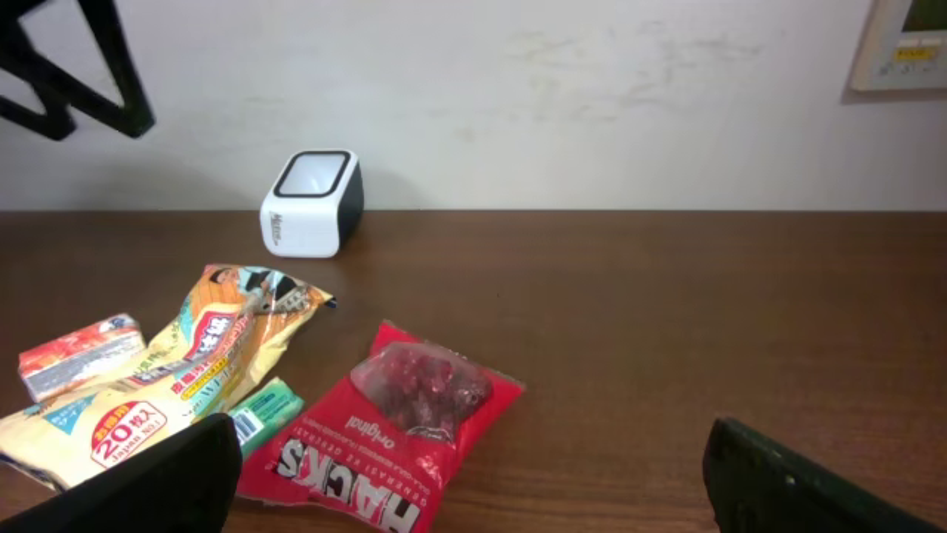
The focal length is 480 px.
Not the pixel distance, the real one: how far is the beige control panel at [903, 45] from the white barcode scanner at [311, 199]? A rough figure will do. Write numbers in words.
Sixty-three centimetres.
From the camera, how far is the white barcode scanner at [311, 199]? A rough figure will do. Write numbers in words.
Fifty-two centimetres.
Would you mind estimating how wide the white barcode scanner at [311, 199] is? A rough figure will do. Write numbers in words.
Twelve centimetres.
For this image, determine the depth of the beige control panel at [903, 45]. A rough figure will do. Write numbers in words.
Forty-eight centimetres.
